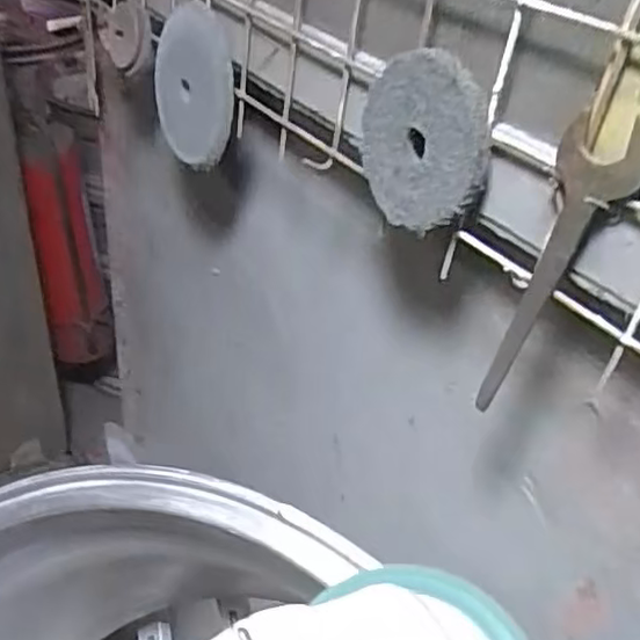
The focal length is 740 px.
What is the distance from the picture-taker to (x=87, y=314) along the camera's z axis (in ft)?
4.790

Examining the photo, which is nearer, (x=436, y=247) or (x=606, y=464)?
(x=606, y=464)

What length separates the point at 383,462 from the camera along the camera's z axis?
0.594 metres

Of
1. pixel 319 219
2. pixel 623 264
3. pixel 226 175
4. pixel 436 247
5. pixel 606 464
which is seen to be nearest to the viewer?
pixel 623 264

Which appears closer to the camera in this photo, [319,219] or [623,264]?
[623,264]

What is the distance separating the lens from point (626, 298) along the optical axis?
1.165 feet

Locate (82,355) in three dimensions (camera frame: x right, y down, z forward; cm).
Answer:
(-49.5, 7.8, 149.5)

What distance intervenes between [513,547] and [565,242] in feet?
0.791

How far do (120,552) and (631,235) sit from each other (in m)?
0.307

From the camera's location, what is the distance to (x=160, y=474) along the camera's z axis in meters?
0.360

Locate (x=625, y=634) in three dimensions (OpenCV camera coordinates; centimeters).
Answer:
(18.0, 19.0, 44.3)

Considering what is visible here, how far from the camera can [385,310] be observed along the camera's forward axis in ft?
1.821

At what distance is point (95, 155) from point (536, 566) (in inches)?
47.16

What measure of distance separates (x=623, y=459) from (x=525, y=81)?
0.669 feet

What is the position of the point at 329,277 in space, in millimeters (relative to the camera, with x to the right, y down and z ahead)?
(4, -28, 596)

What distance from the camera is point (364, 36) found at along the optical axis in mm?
471

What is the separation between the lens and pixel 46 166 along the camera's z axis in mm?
1276

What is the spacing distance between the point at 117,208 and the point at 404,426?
1.462ft

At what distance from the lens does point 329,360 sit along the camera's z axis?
0.620 metres

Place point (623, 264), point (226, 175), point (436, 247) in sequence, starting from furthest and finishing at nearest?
point (226, 175)
point (436, 247)
point (623, 264)

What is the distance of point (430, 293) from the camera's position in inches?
20.15

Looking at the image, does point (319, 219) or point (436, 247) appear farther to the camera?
point (319, 219)

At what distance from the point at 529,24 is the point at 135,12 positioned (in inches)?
15.02
